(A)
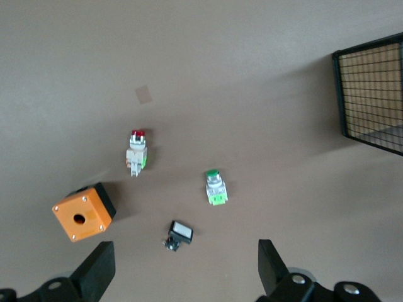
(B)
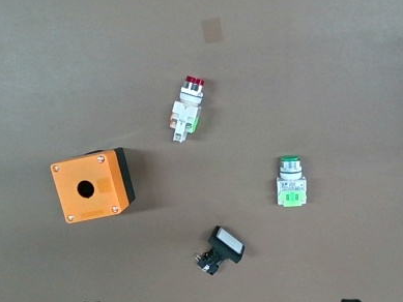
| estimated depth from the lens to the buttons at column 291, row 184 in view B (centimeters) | 50.9 |
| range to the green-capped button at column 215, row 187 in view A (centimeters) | 46.7 |
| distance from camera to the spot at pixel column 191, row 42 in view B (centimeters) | 52.5 |
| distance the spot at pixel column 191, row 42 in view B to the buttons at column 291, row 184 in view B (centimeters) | 22.4 |
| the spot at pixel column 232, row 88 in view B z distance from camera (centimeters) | 52.7 |
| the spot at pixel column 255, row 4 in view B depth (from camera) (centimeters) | 50.7 |
